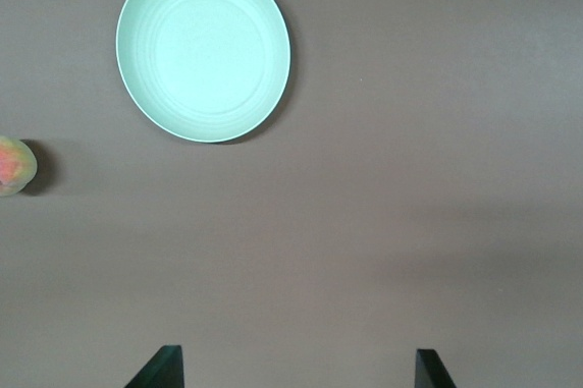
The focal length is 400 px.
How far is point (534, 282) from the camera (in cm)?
60.2
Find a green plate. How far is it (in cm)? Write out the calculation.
Pixel: (203, 51)
Edge pixels: (116, 54), (290, 54)
Span in pixels = 290 - 116 = 174 px
Physical span ~ 22.8 cm
Distance from the camera = focal length * physical span / span in pixels = 400 * 22.8 / 174 = 52.4 cm
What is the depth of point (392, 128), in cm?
55.4
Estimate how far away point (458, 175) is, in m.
0.57
